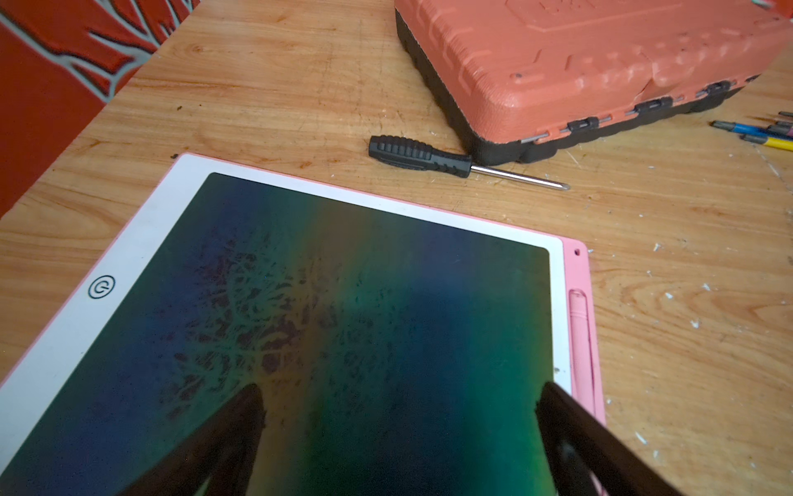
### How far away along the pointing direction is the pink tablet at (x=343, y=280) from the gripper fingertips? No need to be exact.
approx. 0.07 meters

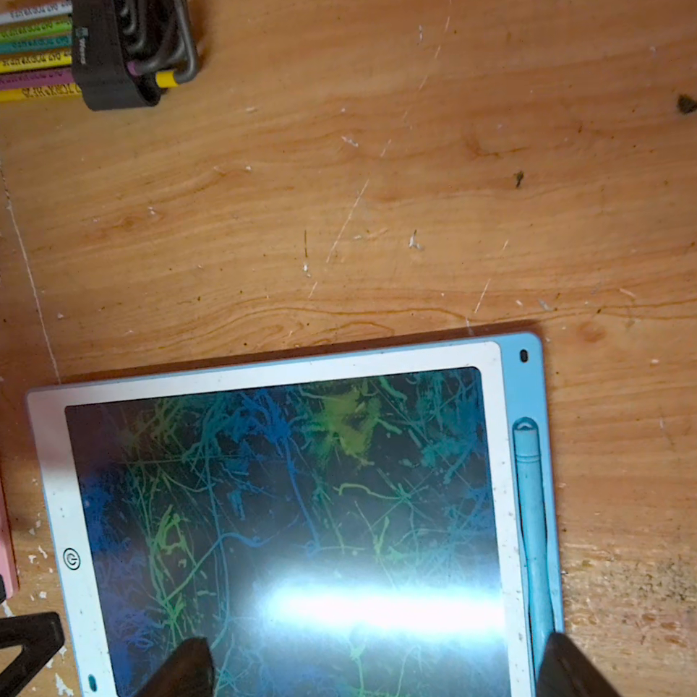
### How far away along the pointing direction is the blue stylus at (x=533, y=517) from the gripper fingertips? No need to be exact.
approx. 0.10 meters

